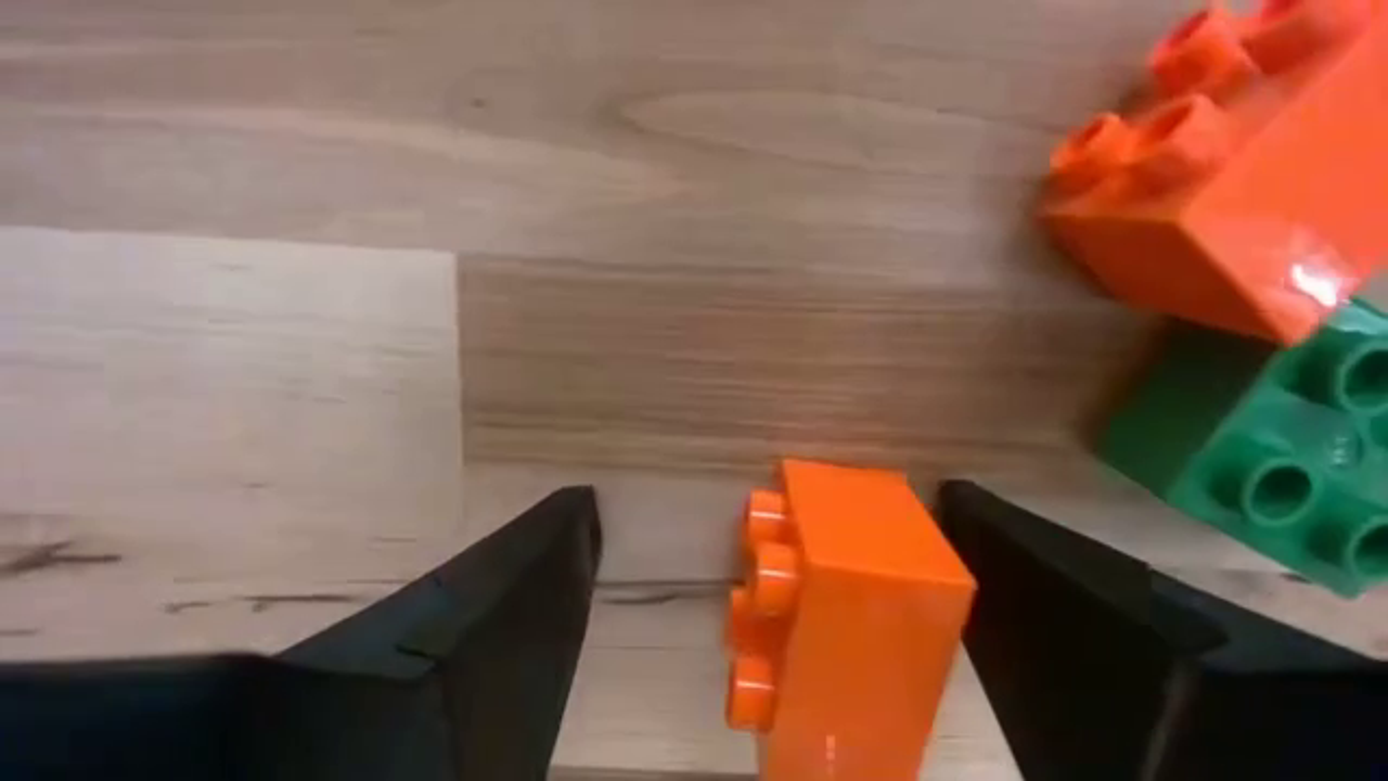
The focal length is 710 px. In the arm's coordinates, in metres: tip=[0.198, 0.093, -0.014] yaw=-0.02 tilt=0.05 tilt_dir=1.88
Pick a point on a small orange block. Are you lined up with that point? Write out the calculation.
Small orange block: at (846, 619)
Spot straight below the gripper: (774, 513)
Gap right in the image ≈ 0.005 m
Gap up in the image ≈ 0.004 m
Image right, in the arm's axes = (cos(yaw), sin(yaw)) = (cos(-0.02), sin(-0.02)) = (1.000, -0.020)
Image up, in the arm's axes = (-sin(yaw), cos(yaw)) = (0.020, 1.000)
Move = gap right × image right + gap up × image up = 0.005 × (1.000, -0.020) + 0.004 × (0.020, 1.000) = (0.005, 0.004) m
New position = tip + move = (0.198, 0.093) + (0.005, 0.004) = (0.203, 0.097) m
Length of the move = √(0.005² + 0.004²) = 0.006 m
Lined up (within 0.02 m)? 0.006 < 0.02, so yes
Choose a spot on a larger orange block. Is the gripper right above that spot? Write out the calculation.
Larger orange block: at (1215, 152)
Spot straight below the gripper: (774, 513)
Gap right in the image ≈ 0.039 m
Gap up in the image ≈ 0.053 m
Image right, in the arm's axes = (cos(yaw), sin(yaw)) = (cos(-0.02), sin(-0.02)) = (1.000, -0.020)
Image up, in the arm's axes = (-sin(yaw), cos(yaw)) = (0.020, 1.000)
Move = gap right × image right + gap up × image up = 0.039 × (1.000, -0.020) + 0.053 × (0.020, 1.000) = (0.040, 0.052) m
New position = tip + move = (0.198, 0.093) + (0.040, 0.052) = (0.238, 0.145) m
Length of the move = √(0.040² + 0.052²) = 0.066 m
Lined up (within 0.02 m)? 0.066 ≥ 0.02, so no
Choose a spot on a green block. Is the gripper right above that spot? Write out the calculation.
Green block: at (1280, 437)
Spot straight below the gripper: (774, 513)
Gap right in the image ≈ 0.061 m
Gap up in the image ≈ 0.020 m
Image right, in the arm's axes = (cos(yaw), sin(yaw)) = (cos(-0.02), sin(-0.02)) = (1.000, -0.020)
Image up, in the arm's axes = (-sin(yaw), cos(yaw)) = (0.020, 1.000)
Move = gap right × image right + gap up × image up = 0.061 × (1.000, -0.020) + 0.020 × (0.020, 1.000) = (0.061, 0.019) m
New position = tip + move = (0.198, 0.093) + (0.061, 0.019) = (0.259, 0.112) m
Length of the move = √(0.061² + 0.019²) = 0.064 m
Lined up (within 0.02 m)? 0.064 ≥ 0.02, so no
